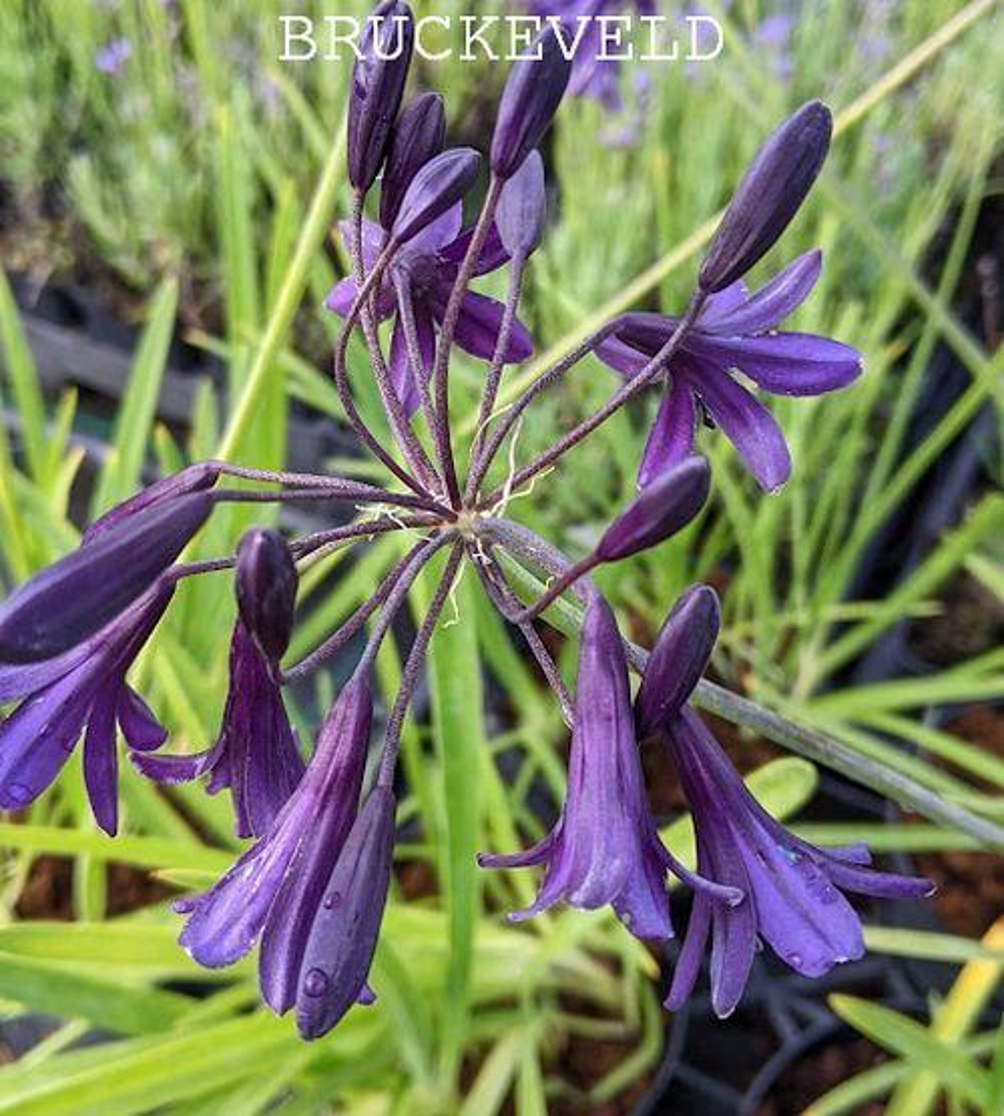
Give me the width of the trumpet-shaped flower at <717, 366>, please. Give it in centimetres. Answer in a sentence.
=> The width across the trumpet-shaped flower at <717, 366> works out to 2.7 centimetres.
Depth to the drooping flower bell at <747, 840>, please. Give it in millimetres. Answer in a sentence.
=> The estimated depth of the drooping flower bell at <747, 840> from the camera is 236 millimetres.
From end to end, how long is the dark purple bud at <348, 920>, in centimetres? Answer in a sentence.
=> The true length of the dark purple bud at <348, 920>, not its pixel size, is 3.0 centimetres.
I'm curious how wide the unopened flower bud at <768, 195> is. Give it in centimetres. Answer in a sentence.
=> The real-world width of the unopened flower bud at <768, 195> is close to 0.8 centimetres.
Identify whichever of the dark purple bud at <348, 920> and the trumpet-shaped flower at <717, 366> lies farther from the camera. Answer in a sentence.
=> Of the dark purple bud at <348, 920> and the trumpet-shaped flower at <717, 366>, the one farther from the camera is the trumpet-shaped flower.
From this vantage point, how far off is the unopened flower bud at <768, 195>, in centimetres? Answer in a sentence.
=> From the lens, the unopened flower bud at <768, 195> is about 23.5 centimetres away.
